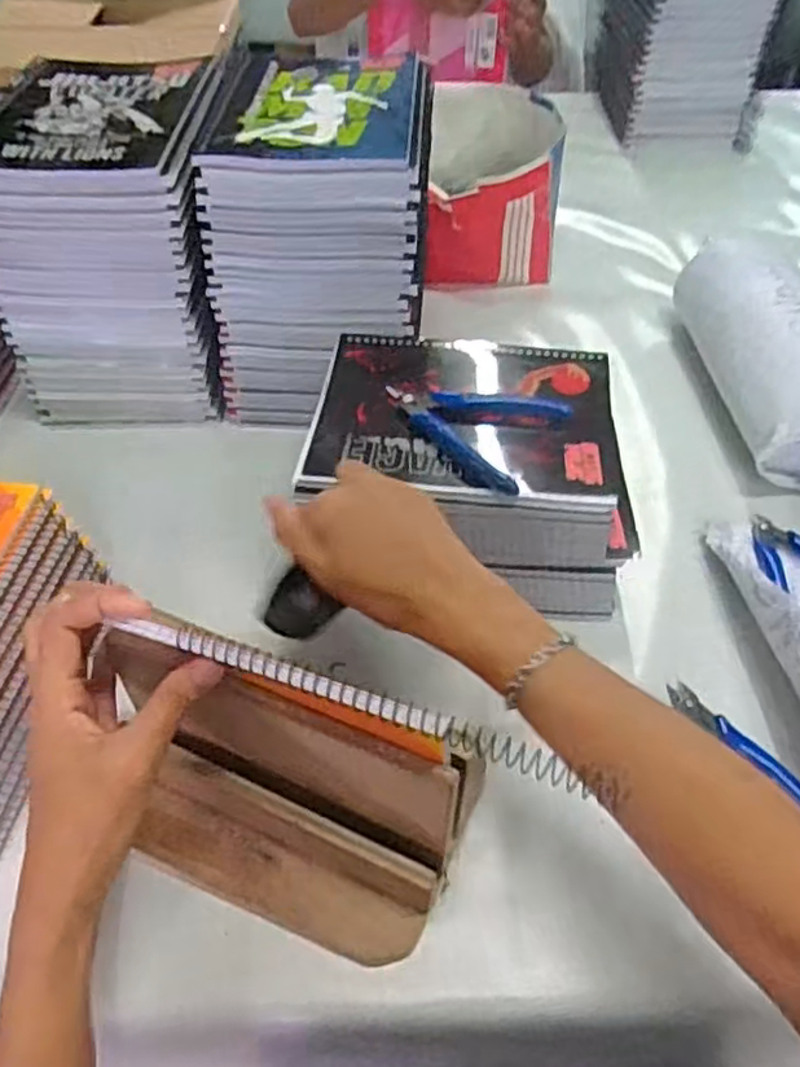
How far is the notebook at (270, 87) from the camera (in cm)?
58.8
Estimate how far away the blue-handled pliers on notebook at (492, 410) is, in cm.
52.7
